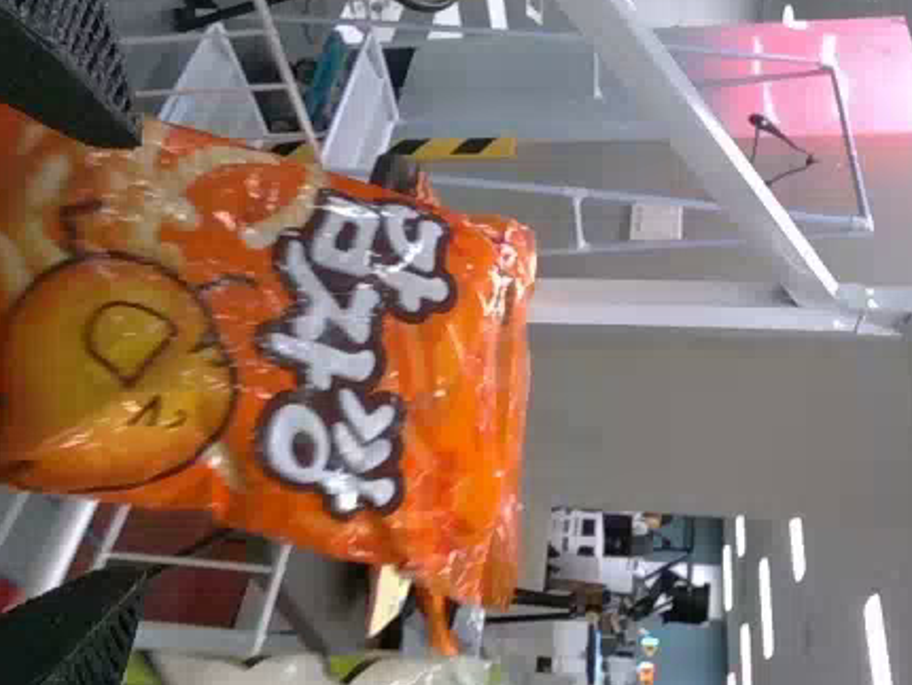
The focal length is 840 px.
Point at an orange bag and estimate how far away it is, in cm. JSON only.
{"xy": [196, 321], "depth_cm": 27.1}
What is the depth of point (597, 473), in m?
2.168
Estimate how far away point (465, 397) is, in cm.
31.0
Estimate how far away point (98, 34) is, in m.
0.136
